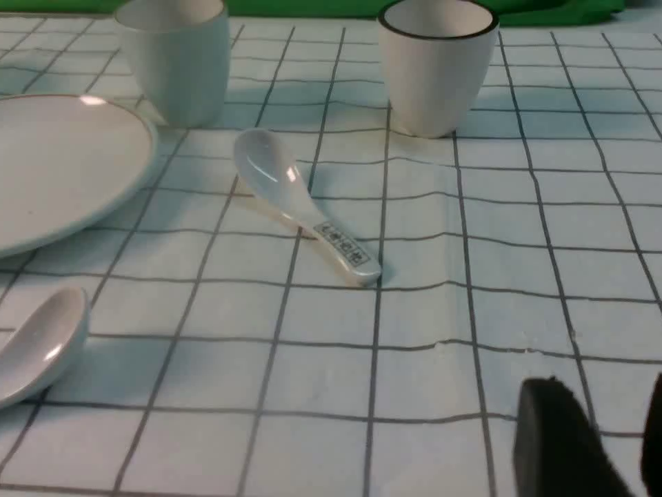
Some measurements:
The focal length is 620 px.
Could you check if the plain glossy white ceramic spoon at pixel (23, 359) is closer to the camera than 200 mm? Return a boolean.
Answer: false
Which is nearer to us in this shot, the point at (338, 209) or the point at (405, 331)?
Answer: point at (405, 331)
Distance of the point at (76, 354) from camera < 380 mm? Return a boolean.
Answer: true
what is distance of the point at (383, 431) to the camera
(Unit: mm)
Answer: 267
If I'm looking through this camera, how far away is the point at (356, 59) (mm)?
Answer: 551
